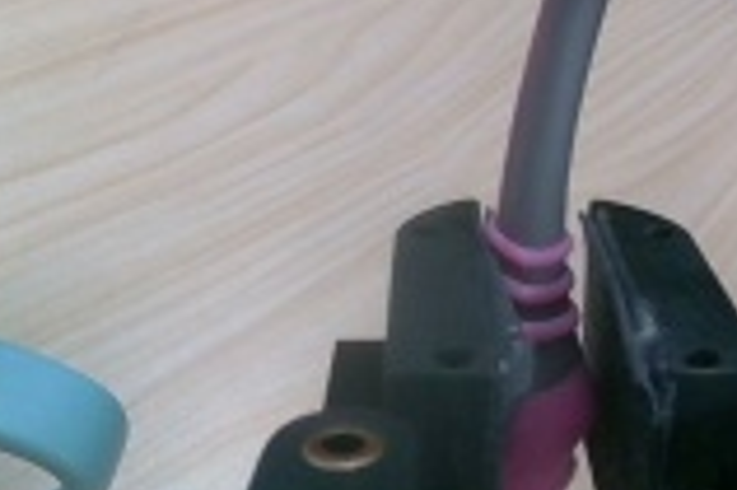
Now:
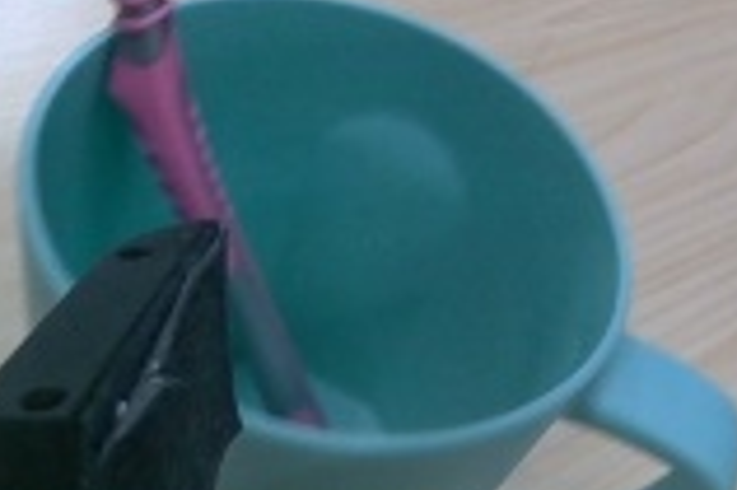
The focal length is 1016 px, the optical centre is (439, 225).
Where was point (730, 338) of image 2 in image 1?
[306, 288]
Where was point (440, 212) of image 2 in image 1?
out of view
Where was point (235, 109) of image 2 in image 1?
out of view
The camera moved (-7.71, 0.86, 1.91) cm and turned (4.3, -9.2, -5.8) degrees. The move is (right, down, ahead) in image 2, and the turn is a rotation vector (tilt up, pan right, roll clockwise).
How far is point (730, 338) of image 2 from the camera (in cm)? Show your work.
In image 1: (306, 288)
Lens distortion: small
Without the rotation = (306, 288) rotated by (-4.3, 9.2, 5.8) degrees = (460, 359)
Parallax in x = 460 - 730 = -270 px
Pixels from centre = 460 - 439 = 21 px
Depth = (focal length * move right - pixels from centre * move ahead) / parallax = (1016 * (-7.71) - 21 * 1.91) / (-270) = (-7833.36 - 40.11) / (-270) = -7873.47 / (-270) = 29.2 cm
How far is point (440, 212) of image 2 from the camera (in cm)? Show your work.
In image 1: out of view, so can't triangulate
Depth by eye: about 19.2 cm
